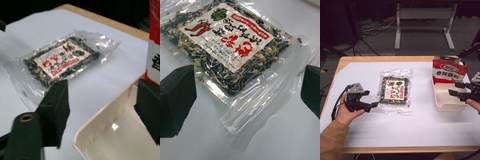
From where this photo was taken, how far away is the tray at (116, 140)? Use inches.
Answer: About 9.4 inches from the camera.
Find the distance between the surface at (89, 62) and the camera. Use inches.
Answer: Maybe 14.1 inches.
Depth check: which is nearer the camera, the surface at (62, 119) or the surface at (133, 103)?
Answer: It looks like the surface at (62, 119) is nearer.
